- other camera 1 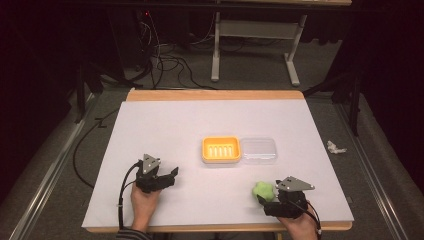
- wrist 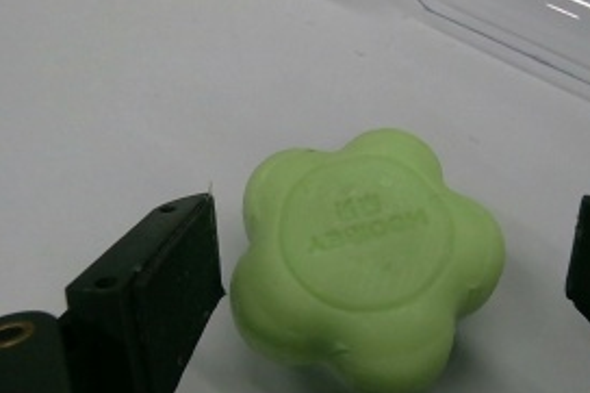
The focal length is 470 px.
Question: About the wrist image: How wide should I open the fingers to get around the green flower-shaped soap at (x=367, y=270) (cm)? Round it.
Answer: 6 cm

